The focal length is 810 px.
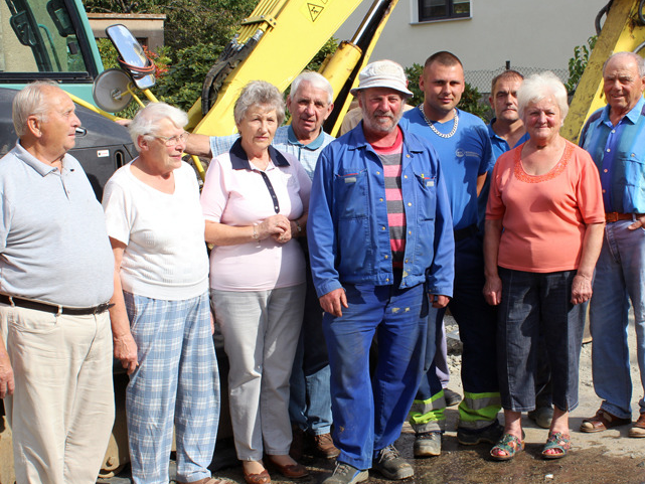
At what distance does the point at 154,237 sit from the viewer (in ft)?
11.6

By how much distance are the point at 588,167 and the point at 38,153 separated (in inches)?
102

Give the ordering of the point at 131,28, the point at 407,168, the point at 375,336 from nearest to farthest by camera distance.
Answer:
1. the point at 407,168
2. the point at 375,336
3. the point at 131,28

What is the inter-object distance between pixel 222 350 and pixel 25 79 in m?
1.98

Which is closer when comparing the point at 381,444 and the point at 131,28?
the point at 381,444

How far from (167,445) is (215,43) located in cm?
1828

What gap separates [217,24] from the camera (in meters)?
22.0

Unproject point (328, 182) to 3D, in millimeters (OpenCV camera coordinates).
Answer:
(29, -285, 3889)

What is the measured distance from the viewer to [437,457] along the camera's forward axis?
14.1 ft

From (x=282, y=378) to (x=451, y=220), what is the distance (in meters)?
1.16

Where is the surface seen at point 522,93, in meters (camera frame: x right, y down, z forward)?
(1.01, -0.75, 4.08)

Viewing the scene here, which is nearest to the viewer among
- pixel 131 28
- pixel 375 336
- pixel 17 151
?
pixel 17 151

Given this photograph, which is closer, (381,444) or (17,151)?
(17,151)

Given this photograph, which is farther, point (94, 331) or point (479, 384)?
point (479, 384)

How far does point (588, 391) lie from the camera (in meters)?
5.14

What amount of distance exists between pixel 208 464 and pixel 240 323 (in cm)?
70

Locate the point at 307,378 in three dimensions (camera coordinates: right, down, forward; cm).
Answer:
(-8, 74, 437)

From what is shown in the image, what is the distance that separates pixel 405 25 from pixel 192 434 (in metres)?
14.3

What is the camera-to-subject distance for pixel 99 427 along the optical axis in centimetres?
346

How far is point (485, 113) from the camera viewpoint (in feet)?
44.0

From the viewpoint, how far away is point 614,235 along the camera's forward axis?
4369mm

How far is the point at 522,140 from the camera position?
4545 millimetres

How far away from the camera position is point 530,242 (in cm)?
404
